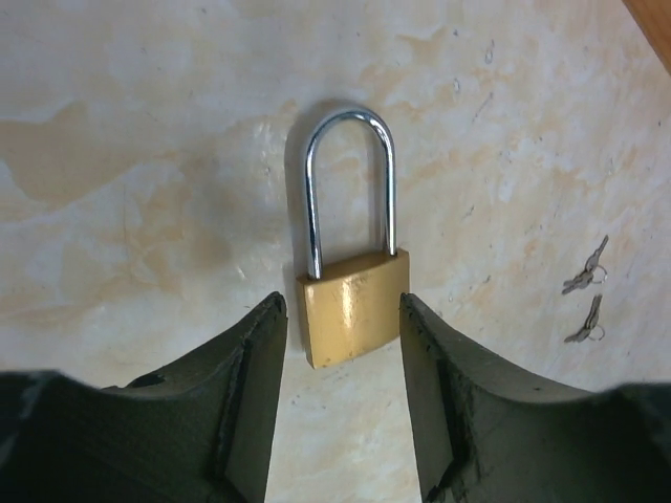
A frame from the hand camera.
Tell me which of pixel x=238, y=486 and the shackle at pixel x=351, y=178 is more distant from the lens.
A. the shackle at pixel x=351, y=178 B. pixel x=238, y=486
A.
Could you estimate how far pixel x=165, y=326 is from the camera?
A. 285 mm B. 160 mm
B.
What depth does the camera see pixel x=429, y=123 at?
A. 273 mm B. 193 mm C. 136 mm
B.
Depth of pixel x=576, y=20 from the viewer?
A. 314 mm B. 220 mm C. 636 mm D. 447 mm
B.
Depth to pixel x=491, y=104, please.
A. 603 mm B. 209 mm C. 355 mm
B.
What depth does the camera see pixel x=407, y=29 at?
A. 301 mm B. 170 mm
B.
